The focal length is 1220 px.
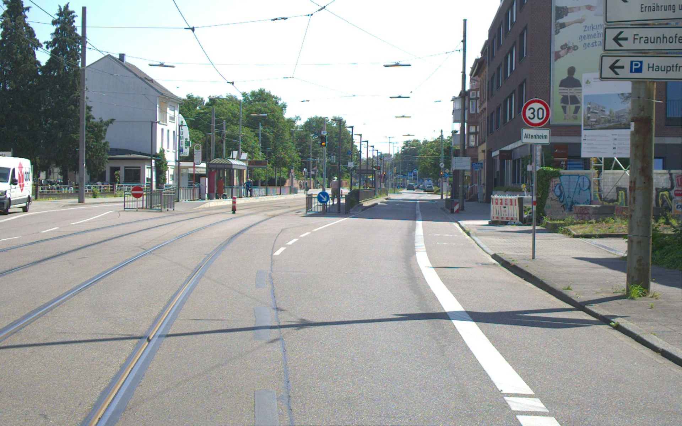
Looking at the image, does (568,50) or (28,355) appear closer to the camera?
(28,355)

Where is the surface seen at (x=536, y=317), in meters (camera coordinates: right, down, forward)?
(2.40, 1.31, 14.79)

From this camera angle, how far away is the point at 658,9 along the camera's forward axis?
1627 centimetres

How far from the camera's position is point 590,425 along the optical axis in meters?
8.08

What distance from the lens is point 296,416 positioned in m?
8.07

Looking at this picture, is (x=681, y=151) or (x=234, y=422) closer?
(x=234, y=422)

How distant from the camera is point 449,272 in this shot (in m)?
22.1

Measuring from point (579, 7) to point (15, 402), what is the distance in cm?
5770

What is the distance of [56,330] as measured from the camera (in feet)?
40.1

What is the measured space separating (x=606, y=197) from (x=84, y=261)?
88.3 ft

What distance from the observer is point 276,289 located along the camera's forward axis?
1742cm

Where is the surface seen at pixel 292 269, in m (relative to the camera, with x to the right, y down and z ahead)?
(-0.82, 1.07, 21.38)

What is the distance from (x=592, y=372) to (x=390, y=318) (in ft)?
12.8

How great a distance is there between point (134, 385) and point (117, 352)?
5.31 ft

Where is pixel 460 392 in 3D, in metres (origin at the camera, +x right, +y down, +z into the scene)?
(0.91, 1.37, 9.08)

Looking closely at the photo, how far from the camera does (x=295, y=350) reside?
11.2m

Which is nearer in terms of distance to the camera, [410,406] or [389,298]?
[410,406]

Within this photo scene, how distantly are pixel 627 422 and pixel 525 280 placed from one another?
12588 millimetres

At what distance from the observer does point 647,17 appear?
641 inches

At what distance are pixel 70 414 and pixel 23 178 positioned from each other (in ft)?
155

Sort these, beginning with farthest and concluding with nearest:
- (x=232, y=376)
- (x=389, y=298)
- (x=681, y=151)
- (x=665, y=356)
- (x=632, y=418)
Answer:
(x=681, y=151) → (x=389, y=298) → (x=665, y=356) → (x=232, y=376) → (x=632, y=418)

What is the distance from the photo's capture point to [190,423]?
7.60 meters

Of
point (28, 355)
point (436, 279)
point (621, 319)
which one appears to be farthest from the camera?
point (436, 279)
